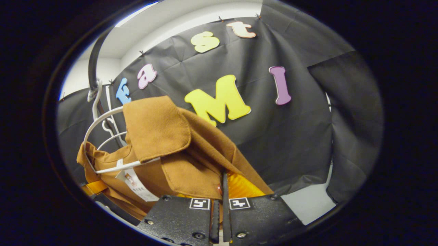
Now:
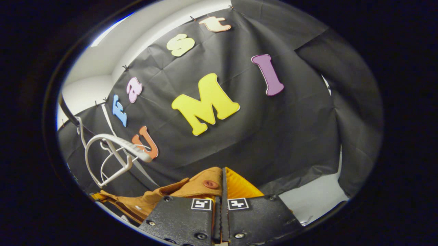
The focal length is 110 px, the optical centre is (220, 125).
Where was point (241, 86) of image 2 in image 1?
[255, 92]
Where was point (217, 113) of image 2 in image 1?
[229, 113]
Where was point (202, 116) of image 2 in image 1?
[213, 113]
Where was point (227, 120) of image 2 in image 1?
[237, 120]
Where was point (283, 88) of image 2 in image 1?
[291, 100]
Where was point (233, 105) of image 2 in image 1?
[245, 108]
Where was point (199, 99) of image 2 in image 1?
[214, 97]
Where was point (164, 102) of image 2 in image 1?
[177, 93]
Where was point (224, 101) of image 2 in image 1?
[238, 102]
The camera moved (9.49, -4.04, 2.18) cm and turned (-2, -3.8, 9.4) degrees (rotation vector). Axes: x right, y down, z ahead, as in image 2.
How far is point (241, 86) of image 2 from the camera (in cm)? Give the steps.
Match in image 1: (255, 92)
Lens distortion: too large to triangulate
Depth: about 57.7 cm
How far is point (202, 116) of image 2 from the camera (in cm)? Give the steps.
Match in image 1: (213, 113)
Lens distortion: small
With the camera's turn undone = (213, 113) rotated by (2, 3.8, -9.4) degrees = (218, 110)
Parallax in x = 218 - 202 = 16 px
Pixels from centre = 218 - 220 = -2 px
Depth = (focal length * move right - pixels from centre * move ahead) / parallax = (110 * 9.49 - (-2) * 2.18) / 16 = (1043.9 - (-4.36)) / 16 = 1048.26 / 16 = 65.5 cm
